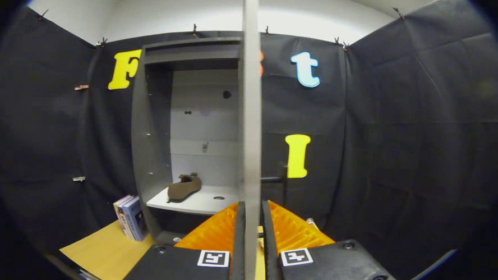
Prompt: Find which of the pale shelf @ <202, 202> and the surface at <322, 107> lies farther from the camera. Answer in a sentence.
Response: My answer is the surface at <322, 107>.

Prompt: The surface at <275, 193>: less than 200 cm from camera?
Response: Yes

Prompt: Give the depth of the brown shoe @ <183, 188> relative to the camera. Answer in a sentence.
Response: The depth is 58.0 cm.

